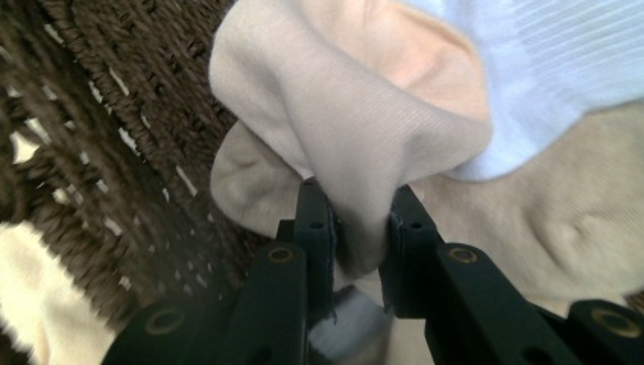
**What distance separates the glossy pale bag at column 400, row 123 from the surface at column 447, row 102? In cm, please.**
This image doesn't seem to have a glossy pale bag in it.

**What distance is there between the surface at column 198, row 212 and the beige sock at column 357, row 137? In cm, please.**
The distance is about 9.2 centimetres.

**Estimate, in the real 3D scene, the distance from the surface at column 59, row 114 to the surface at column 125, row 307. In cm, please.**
6.6 centimetres

